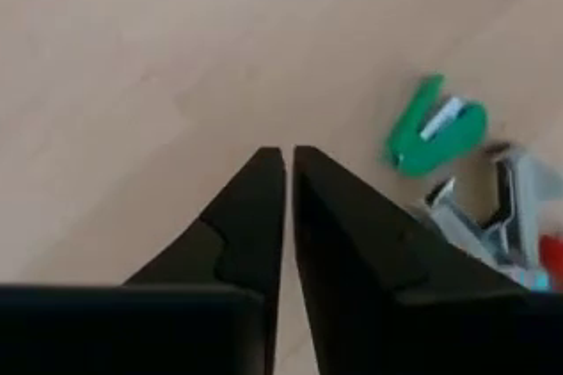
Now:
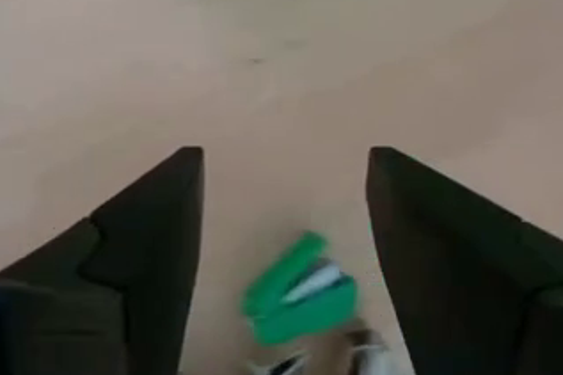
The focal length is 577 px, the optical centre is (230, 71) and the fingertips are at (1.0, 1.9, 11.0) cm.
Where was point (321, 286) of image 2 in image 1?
[450, 116]
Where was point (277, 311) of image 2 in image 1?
[417, 148]
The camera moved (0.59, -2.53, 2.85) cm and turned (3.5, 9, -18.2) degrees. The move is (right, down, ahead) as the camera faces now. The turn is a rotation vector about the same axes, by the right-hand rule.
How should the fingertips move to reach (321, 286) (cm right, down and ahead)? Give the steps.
Match in image 1: (450, 116)
Lens distortion: small
With the camera's turn undone = (450, 116) rotated by (-3.5, -9, 18.2) degrees = (325, 199)
Shift in y = 199 - 286 = -87 px
Pixels from centre = 199 - 71 = 128 px
Depth = (focal length * move down - pixels from centre * move ahead) / shift = (577 * (-2.53) - 128 * 2.85) / (-87) = (-1459.81 - 364.8) / (-87) = -1824.61 / (-87) = 21.0 cm
Right of the camera = (x - centre x) * depth / focal length = (321 - 230) * 21.0 / 577 = 3.3 cm
Down from the camera = (y - centre y) * depth / focal length = (286 - 71) * 21.0 / 577 = 7.8 cm
From the fingertips = (right, down, depth) - fingertips = (3.3, 7.8, 21.0) - (1.0, 1.9, 11.0) = (2.3, 5.9, 10.0) cm
Between the fingers? no
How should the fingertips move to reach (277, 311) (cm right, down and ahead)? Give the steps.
Match in image 1: (417, 148)
Lens distortion: small
With the camera's turn undone = (417, 148) rotated by (-3.5, -9, 18.2) degrees = (286, 220)
Shift in y = 220 - 311 = -91 px
Pixels from centre = 220 - 71 = 149 px
Depth = (focal length * move down - pixels from centre * move ahead) / shift = (577 * (-2.53) - 149 * 2.85) / (-91) = (-1459.81 - 424.65) / (-91) = -1884.46 / (-91) = 20.7 cm
Right of the camera = (x - centre x) * depth / focal length = (277 - 230) * 20.7 / 577 = 1.7 cm
Down from the camera = (y - centre y) * depth / focal length = (311 - 71) * 20.7 / 577 = 8.6 cm
From the fingertips = (right, down, depth) - fingertips = (1.7, 8.6, 20.7) - (1.0, 1.9, 11.0) = (0.7, 6.7, 9.7) cm
Between the fingers? no
